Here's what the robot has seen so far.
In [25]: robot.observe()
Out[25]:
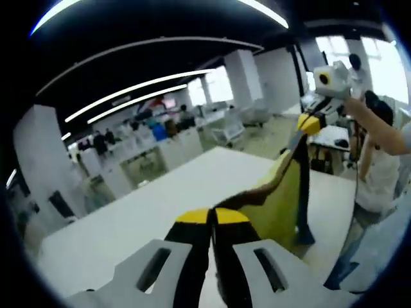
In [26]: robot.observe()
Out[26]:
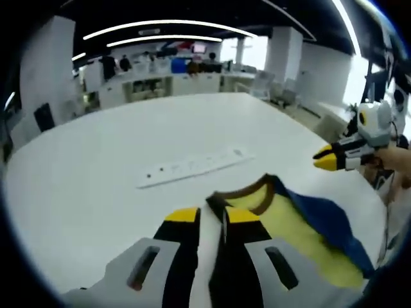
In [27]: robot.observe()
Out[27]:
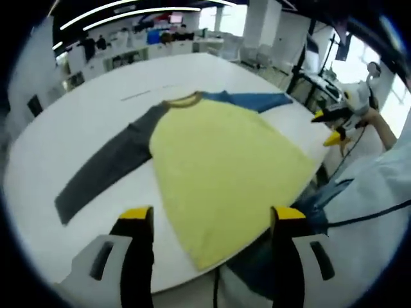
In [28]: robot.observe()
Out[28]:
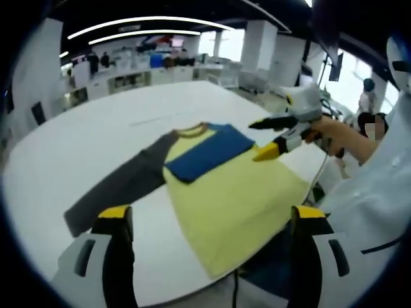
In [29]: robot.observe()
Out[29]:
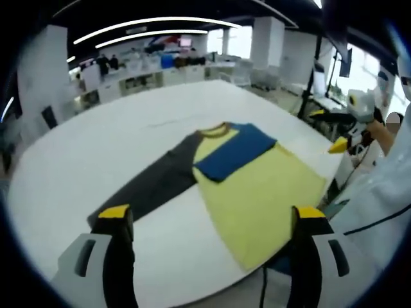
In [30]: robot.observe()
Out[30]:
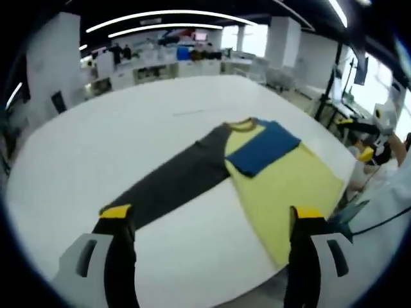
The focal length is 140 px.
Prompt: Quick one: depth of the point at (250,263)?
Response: 0.17 meters

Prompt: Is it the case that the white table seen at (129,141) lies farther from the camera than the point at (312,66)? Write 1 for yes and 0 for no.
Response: 0

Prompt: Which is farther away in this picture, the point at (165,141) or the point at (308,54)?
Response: the point at (308,54)

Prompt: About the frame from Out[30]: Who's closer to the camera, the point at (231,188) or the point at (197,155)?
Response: the point at (231,188)

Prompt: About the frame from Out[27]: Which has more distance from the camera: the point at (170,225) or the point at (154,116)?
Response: the point at (154,116)

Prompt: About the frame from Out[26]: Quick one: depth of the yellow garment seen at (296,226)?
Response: 0.19 meters

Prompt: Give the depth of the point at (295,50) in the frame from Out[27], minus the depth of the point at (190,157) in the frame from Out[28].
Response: 2.45 meters

